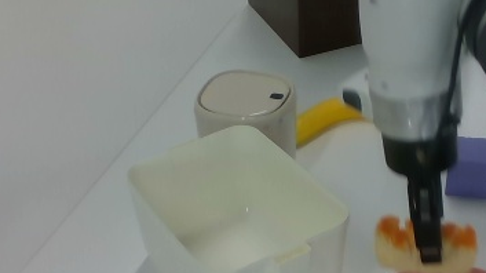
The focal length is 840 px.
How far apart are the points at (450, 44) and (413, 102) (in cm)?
6.1
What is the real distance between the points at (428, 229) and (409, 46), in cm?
20.2
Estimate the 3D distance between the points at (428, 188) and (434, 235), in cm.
4.8
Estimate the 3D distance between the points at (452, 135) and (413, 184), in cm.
6.2
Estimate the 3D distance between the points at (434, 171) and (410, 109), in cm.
8.5
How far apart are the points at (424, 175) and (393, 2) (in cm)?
19.6
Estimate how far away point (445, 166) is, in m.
0.833
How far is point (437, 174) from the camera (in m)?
0.835
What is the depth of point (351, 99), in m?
0.856
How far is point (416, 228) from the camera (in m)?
0.841
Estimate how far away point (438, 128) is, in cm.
79.4
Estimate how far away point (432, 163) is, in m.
0.825
